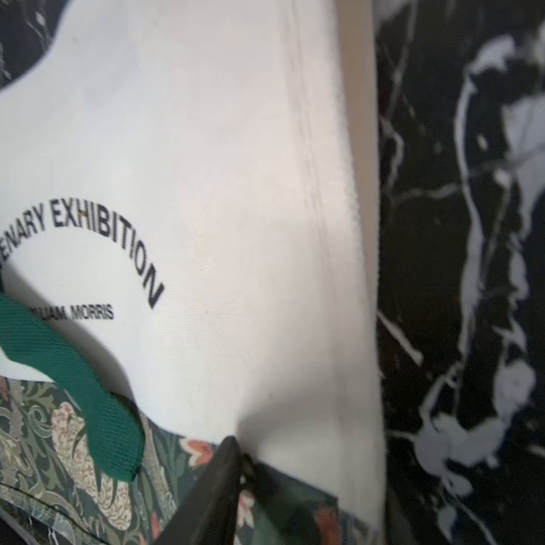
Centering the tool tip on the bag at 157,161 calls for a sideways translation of 0.045 m to the left.
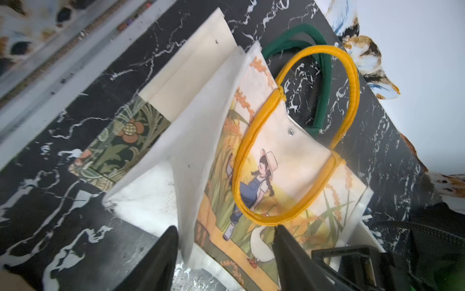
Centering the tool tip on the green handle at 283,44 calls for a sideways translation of 0.102 m to the right.
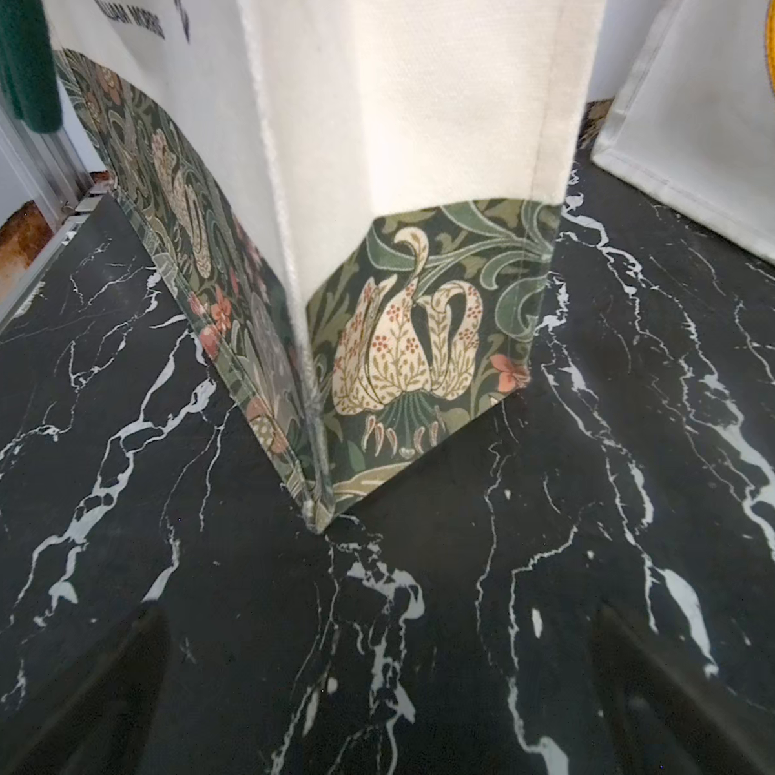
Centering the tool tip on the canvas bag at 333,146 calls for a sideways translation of 0.011 m to the left.
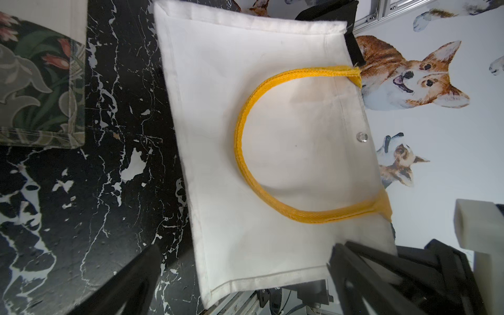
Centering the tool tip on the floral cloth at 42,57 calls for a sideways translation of 0.184 m to the left.
